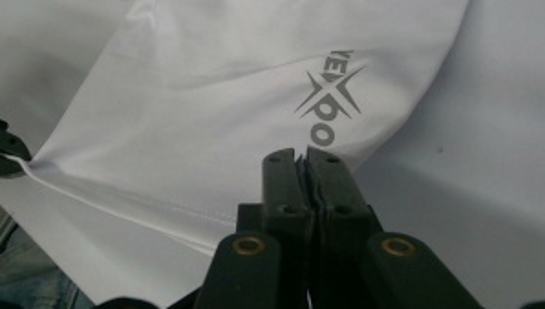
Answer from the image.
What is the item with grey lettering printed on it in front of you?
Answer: It is a piece of white cloth.
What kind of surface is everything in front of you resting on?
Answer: A plain, pale surface
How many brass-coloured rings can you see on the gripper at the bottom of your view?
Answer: Two
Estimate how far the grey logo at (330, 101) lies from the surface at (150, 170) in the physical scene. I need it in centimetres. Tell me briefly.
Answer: Looks like 8.5 cm.
